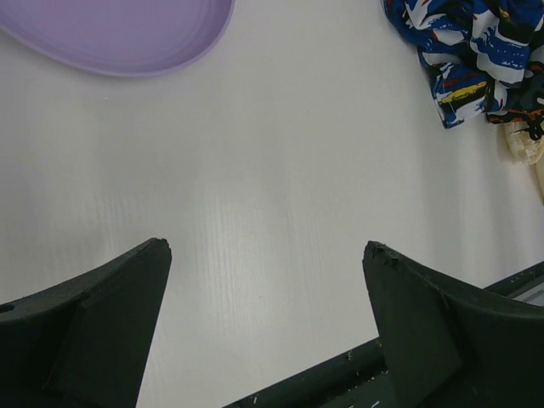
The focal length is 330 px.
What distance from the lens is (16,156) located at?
0.683 feet

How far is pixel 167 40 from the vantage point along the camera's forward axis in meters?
0.259

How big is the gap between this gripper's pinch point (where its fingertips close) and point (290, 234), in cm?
17.2

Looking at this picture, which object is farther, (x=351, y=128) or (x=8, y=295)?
(x=351, y=128)

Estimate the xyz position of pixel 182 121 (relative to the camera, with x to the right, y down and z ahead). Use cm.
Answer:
(-7.3, -6.7, 26.8)

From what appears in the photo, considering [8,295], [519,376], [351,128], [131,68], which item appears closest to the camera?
[519,376]

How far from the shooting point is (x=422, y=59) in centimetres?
44.5

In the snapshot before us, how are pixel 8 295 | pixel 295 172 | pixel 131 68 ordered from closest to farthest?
1. pixel 8 295
2. pixel 131 68
3. pixel 295 172

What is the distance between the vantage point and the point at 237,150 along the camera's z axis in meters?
0.294

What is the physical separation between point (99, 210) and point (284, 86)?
201 mm

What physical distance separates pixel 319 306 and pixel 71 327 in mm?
289

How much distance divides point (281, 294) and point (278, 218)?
0.071 m

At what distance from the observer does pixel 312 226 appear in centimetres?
33.6

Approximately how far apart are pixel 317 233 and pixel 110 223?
191mm

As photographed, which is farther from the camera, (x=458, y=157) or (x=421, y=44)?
(x=458, y=157)

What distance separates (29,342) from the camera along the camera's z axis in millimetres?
59

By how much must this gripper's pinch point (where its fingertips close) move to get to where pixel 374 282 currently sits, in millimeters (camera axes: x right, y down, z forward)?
(45, 13, -14)

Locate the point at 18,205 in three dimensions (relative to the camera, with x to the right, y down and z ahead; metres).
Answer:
(-0.160, 0.000, 0.208)

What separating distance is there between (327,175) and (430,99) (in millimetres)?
225

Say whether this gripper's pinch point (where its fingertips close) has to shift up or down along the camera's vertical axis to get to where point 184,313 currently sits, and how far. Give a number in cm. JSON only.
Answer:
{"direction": "down", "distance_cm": 6.6}

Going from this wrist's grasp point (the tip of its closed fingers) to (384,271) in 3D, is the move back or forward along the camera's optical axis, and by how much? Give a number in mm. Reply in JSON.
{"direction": "back", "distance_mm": 24}

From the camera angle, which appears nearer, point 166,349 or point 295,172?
point 166,349

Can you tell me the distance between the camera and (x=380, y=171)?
395 millimetres

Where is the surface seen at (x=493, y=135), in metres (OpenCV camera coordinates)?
(0.368, -0.117, 0.551)

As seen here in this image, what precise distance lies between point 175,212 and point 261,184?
83 mm

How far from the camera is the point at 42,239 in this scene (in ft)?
0.701

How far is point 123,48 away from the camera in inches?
9.45
